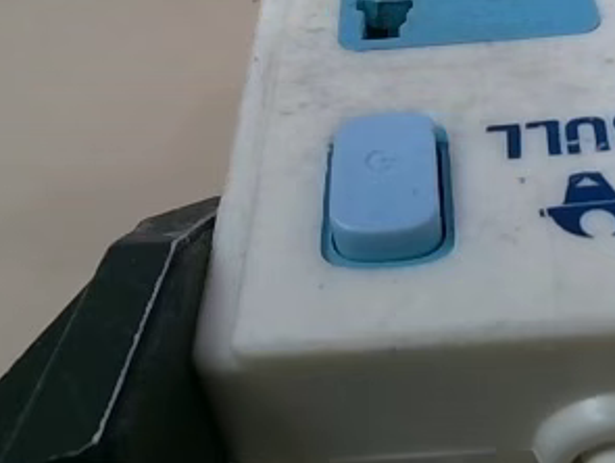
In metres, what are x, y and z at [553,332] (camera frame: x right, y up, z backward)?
(0.021, -0.009, -0.069)

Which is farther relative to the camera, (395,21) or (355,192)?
(395,21)

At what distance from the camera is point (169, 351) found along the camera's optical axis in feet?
0.23

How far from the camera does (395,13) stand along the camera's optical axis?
10.8cm

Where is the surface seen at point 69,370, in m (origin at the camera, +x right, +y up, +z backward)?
(-0.018, -0.010, -0.067)

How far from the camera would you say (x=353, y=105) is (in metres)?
0.09

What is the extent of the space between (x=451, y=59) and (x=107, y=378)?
2.12 inches

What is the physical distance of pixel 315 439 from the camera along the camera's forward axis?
0.266 feet

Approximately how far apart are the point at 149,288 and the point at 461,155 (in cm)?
3.4

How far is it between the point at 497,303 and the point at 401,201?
0.01 meters

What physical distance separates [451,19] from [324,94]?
0.068 feet

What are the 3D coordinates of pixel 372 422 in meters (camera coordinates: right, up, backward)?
(0.006, -0.018, -0.079)

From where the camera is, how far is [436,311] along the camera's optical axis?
71 millimetres

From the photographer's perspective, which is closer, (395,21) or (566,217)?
(566,217)

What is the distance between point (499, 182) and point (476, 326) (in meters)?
0.02

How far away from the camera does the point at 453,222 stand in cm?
7.8

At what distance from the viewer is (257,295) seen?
0.249 ft

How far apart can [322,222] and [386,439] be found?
0.02m

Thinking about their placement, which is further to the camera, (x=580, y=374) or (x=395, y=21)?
(x=395, y=21)

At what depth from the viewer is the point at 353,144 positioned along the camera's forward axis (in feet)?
0.27

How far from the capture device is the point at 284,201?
0.274 ft
